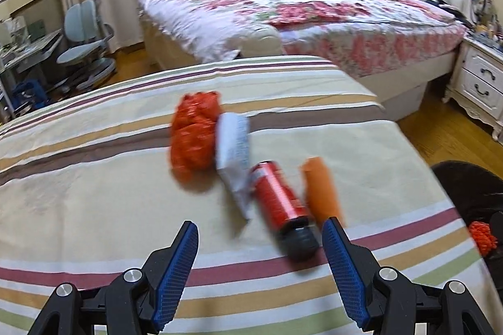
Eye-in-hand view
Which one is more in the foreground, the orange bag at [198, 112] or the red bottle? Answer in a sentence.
Looking at the orange bag at [198, 112] and the red bottle, the camera sits closer to the red bottle.
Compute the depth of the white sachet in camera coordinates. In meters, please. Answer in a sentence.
The white sachet lies at roughly 0.19 m from the camera.
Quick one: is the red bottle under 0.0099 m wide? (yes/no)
no
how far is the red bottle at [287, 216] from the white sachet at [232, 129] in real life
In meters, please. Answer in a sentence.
The vector from the white sachet at [232, 129] to the red bottle at [287, 216] has a length of 0.08 m.
